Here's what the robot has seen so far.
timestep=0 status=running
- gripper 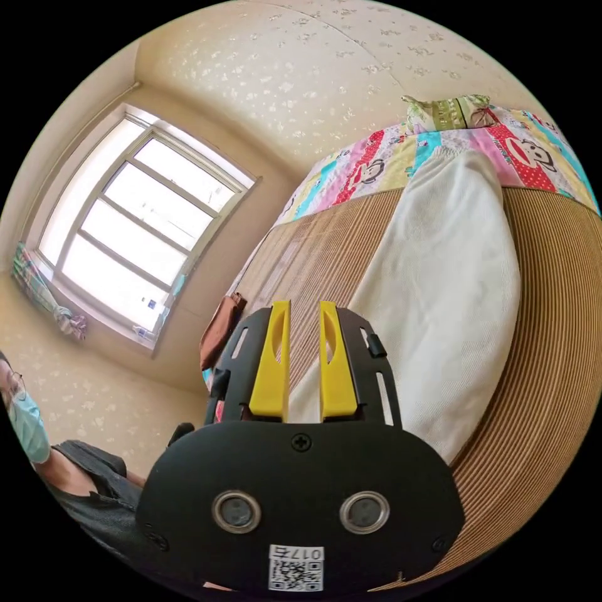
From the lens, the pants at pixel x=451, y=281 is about 8.6 inches away.
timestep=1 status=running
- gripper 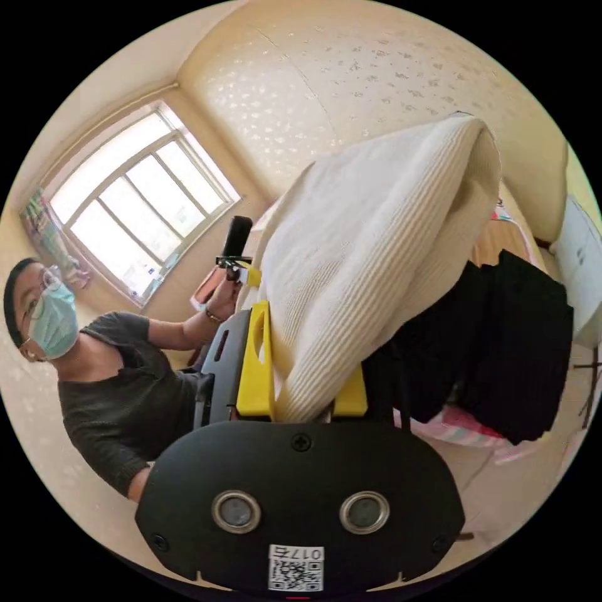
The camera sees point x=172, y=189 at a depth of 65.1 inches.
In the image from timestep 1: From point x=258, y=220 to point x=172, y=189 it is 53.5 inches.
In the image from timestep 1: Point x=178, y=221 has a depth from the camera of 72.9 inches.
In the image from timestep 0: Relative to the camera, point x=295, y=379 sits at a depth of 15.7 inches.
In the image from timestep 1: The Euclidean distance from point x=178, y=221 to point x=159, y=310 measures 46.8 inches.
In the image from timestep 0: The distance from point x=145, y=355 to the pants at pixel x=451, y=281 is 84.1 inches.
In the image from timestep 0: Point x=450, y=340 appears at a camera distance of 7.6 inches.
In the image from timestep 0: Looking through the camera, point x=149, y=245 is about 50.9 inches away.
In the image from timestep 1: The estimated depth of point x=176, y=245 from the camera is 75.0 inches.
